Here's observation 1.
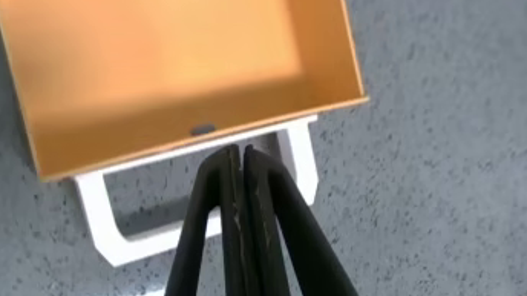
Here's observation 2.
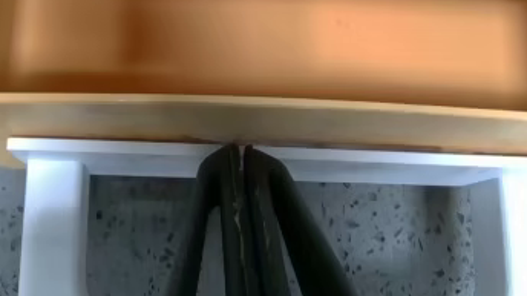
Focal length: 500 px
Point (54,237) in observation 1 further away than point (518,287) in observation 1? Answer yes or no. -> no
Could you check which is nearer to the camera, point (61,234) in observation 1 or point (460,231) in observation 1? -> For point (61,234) in observation 1 versus point (460,231) in observation 1, closer to the camera is point (61,234) in observation 1.
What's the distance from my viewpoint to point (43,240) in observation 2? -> In camera coordinates, point (43,240) in observation 2 has a depth of 122 millimetres.
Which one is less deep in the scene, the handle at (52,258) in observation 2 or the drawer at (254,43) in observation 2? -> Between the drawer at (254,43) in observation 2 and the handle at (52,258) in observation 2, the nearer to the camera turns out to be the handle.
